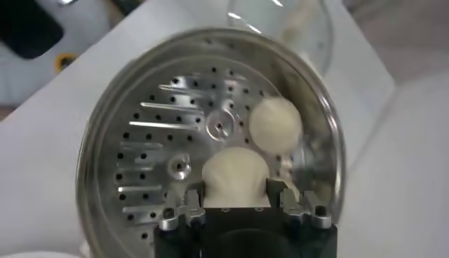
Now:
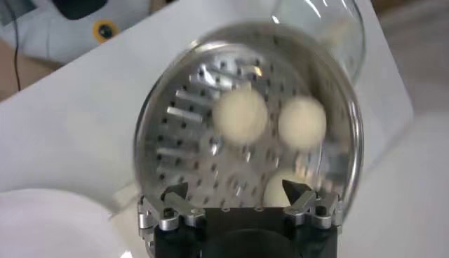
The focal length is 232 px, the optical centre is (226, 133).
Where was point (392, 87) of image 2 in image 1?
[368, 64]
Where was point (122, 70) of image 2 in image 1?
[76, 106]
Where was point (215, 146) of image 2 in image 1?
[185, 169]
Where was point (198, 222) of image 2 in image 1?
on the gripper
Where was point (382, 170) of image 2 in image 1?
[374, 151]
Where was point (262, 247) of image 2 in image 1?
on the gripper
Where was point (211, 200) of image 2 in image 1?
hidden
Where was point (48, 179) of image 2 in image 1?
[14, 241]
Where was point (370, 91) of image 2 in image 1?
[346, 73]
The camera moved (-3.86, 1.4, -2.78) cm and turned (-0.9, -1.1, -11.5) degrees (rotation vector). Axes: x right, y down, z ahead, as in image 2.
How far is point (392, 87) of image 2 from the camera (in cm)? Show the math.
Match in image 1: (368, 64)
Lens distortion: small
With the camera's turn undone = (368, 64) rotated by (0.9, 1.1, 11.5) degrees = (386, 90)
Parallax in x = 386 - 392 = -6 px, too small to triangulate
Estimated depth: about 66.7 cm
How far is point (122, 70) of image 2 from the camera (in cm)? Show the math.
Match in image 1: (76, 106)
Lens distortion: small
With the camera's turn undone = (76, 106) rotated by (0.9, 1.1, 11.5) degrees = (90, 74)
Parallax in x = 90 - 122 = -32 px
Pixels from centre = 90 - 226 = -136 px
Depth = (focal length * move right - pixels from centre * move ahead) / parallax = (232 * (-3.86) - (-136) * (-2.78)) / (-32) = (-895.52 - 378.08) / (-32) = -1273.6 / (-32) = 39.8 cm
